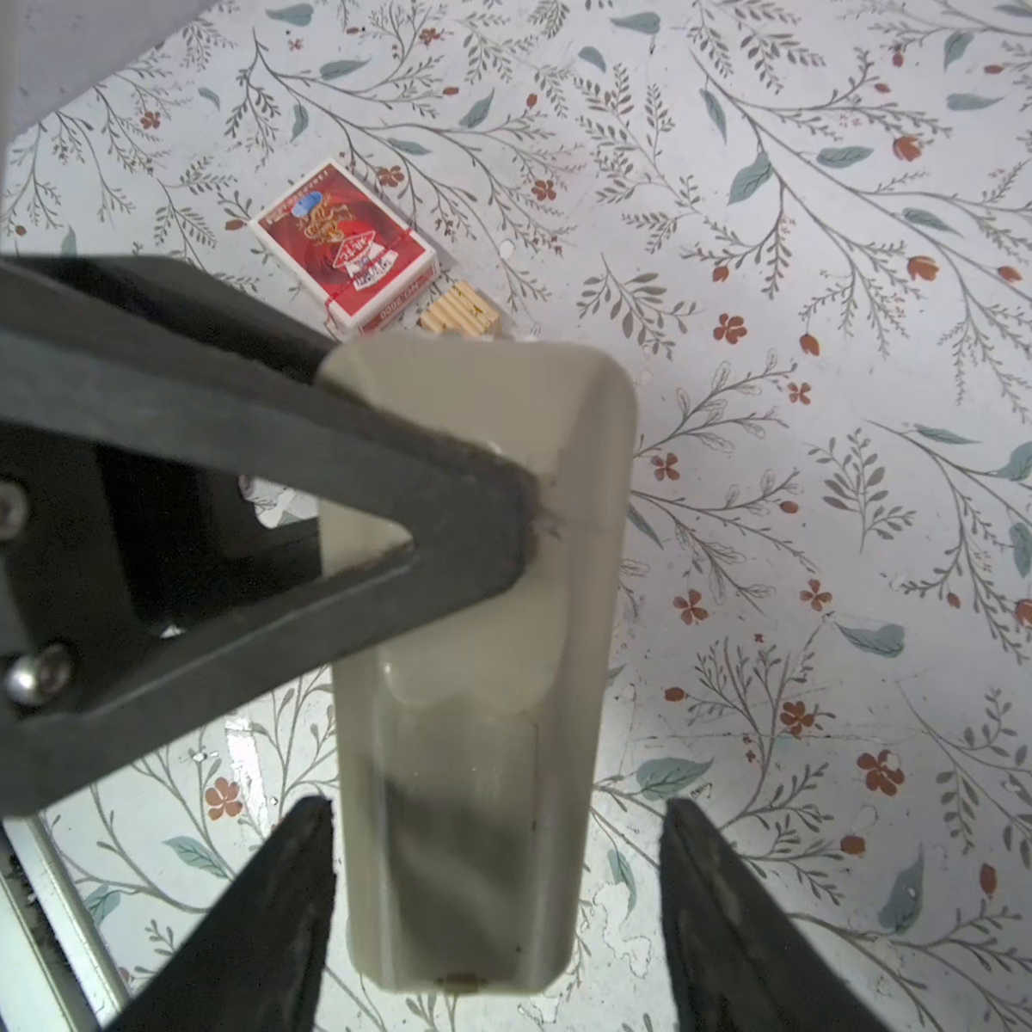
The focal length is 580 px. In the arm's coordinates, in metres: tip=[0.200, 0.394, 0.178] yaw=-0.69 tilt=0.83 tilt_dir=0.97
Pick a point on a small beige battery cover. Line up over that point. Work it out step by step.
Small beige battery cover: pixel (470, 703)
Going straight down, the gripper lands at: (493, 824)
Offset right in the image: about -0.002 m
Offset up in the image: about 0.019 m
Image right, in the arm's axes = (cos(yaw), sin(yaw)) = (cos(-0.69), sin(-0.69)) = (0.771, -0.637)
Image up, in the arm's axes = (-sin(yaw), cos(yaw)) = (0.637, 0.771)
Move = offset right * image right + offset up * image up = -0.002 * (0.771, -0.637) + 0.019 * (0.637, 0.771) = (0.011, 0.016) m
New position = tip + move = (0.200, 0.394) + (0.011, 0.016) = (0.211, 0.410) m
Length of the move = sqrt(0.011^2 + 0.016^2) = 0.019 m
Lined up already (within 0.02 m)? 0.019 < 0.02, so yes
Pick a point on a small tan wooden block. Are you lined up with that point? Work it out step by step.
Small tan wooden block: pixel (459, 310)
Going straight down, the gripper lands at: (493, 824)
Offset right in the image: about -0.029 m
Offset up in the image: about 0.202 m
Image right, in the arm's axes = (cos(yaw), sin(yaw)) = (cos(-0.69), sin(-0.69)) = (0.771, -0.637)
Image up, in the arm's axes = (-sin(yaw), cos(yaw)) = (0.637, 0.771)
Move = offset right * image right + offset up * image up = -0.029 * (0.771, -0.637) + 0.202 * (0.637, 0.771) = (0.106, 0.174) m
New position = tip + move = (0.200, 0.394) + (0.106, 0.174) = (0.306, 0.568) m
Length of the move = sqrt(0.106^2 + 0.174^2) = 0.204 m
Lined up (within 0.02 m)? 0.204 >= 0.02, so no
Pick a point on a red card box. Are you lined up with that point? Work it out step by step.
Red card box: pixel (350, 248)
Going straight down, the gripper lands at: (493, 824)
Offset right in the image: about -0.085 m
Offset up in the image: about 0.235 m
Image right, in the arm's axes = (cos(yaw), sin(yaw)) = (cos(-0.69), sin(-0.69)) = (0.771, -0.637)
Image up, in the arm's axes = (-sin(yaw), cos(yaw)) = (0.637, 0.771)
Move = offset right * image right + offset up * image up = -0.085 * (0.771, -0.637) + 0.235 * (0.637, 0.771) = (0.084, 0.235) m
New position = tip + move = (0.200, 0.394) + (0.084, 0.235) = (0.284, 0.629) m
Length of the move = sqrt(0.084^2 + 0.235^2) = 0.250 m
Lined up (within 0.02 m)? 0.250 >= 0.02, so no
